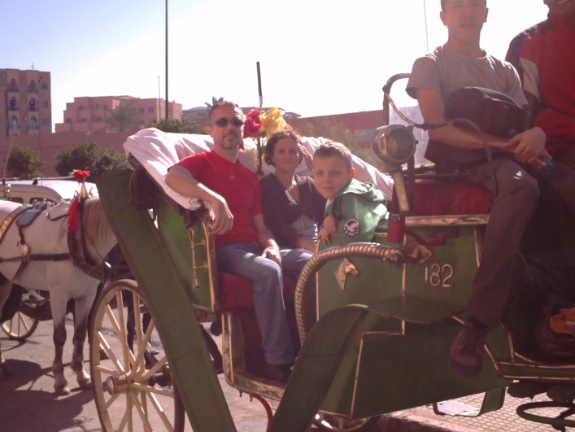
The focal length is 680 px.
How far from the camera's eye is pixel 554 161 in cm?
255

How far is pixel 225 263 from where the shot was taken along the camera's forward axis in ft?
12.2

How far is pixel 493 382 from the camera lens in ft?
9.11

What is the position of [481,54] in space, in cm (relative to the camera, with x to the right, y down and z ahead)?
(83, -69, 290)

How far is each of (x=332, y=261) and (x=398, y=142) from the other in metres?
0.82

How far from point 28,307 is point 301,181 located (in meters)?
4.11

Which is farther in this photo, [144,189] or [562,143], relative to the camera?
[144,189]

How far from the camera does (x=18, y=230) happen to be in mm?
6585

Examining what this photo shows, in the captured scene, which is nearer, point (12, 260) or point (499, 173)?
point (499, 173)

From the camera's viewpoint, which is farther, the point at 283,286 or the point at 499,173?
the point at 283,286

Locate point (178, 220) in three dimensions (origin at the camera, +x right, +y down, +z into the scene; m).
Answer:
(-0.62, 0.02, 3.90)

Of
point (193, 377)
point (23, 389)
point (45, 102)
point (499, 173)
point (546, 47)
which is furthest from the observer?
point (45, 102)

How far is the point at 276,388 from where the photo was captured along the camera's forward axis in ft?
10.7

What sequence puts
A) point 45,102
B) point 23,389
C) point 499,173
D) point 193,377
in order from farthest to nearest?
point 45,102, point 23,389, point 193,377, point 499,173

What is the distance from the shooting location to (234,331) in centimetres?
352

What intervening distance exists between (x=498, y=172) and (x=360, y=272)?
75 cm

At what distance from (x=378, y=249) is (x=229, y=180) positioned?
5.45 ft

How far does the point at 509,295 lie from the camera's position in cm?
243

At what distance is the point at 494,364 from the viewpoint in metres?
2.50

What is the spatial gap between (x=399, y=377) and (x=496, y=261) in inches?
29.1

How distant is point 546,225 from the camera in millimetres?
2659

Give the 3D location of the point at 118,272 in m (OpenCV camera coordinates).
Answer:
(-1.52, 0.51, 6.16)

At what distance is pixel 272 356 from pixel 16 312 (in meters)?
5.29
